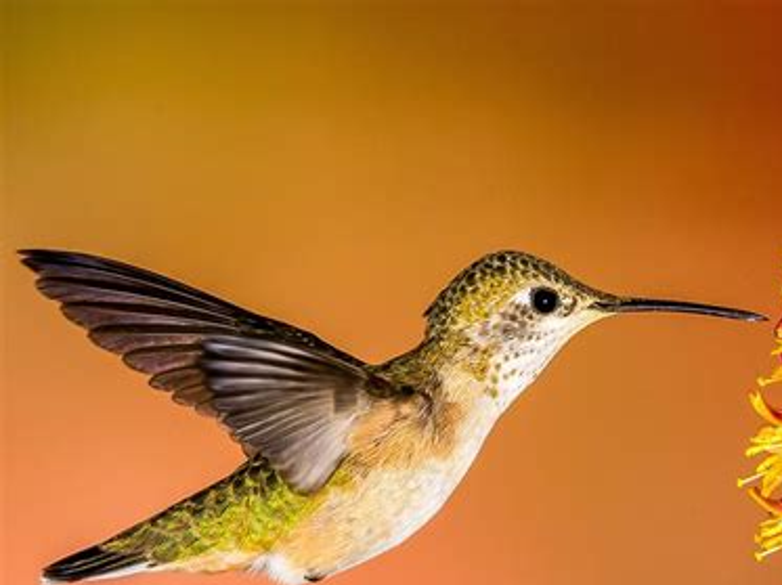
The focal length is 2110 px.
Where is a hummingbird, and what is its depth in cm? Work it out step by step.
Position in the image: (321, 407)
Opposite edges: (45, 571), (762, 319)
Size in the image = √((762 − 45)² + (571 − 319)²) = 760 px
Real size ≈ 8.4 cm
Depth = focal length × real size ÷ size in the image = 2110 × 8.4 ÷ 760 = 23.3 cm
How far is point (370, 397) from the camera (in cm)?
23.3
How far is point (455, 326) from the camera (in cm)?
23.3
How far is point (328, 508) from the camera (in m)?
0.243
